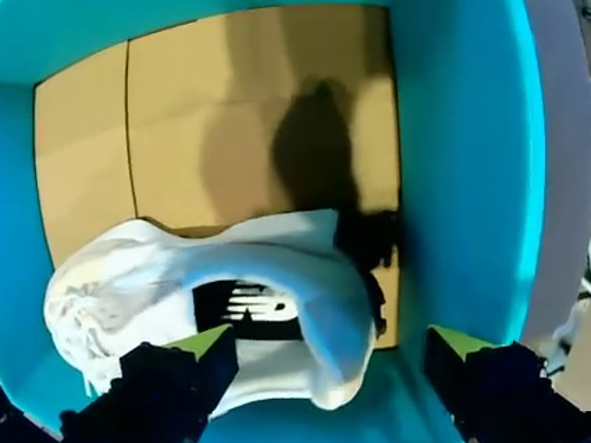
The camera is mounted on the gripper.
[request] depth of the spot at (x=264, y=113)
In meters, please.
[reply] 0.196 m
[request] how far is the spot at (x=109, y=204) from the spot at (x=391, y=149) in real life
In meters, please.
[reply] 0.235 m
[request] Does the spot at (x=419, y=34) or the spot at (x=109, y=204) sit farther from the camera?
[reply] the spot at (x=109, y=204)
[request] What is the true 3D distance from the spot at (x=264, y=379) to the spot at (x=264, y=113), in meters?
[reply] 0.171 m
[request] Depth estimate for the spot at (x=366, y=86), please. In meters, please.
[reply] 0.186 m
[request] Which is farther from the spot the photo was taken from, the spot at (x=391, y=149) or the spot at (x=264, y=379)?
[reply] the spot at (x=391, y=149)
